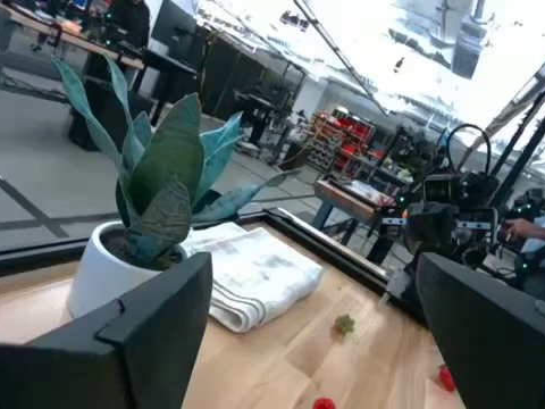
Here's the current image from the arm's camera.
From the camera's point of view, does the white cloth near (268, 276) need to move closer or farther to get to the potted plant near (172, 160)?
closer
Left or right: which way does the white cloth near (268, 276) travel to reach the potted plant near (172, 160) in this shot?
left
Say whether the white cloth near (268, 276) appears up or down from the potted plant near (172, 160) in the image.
down
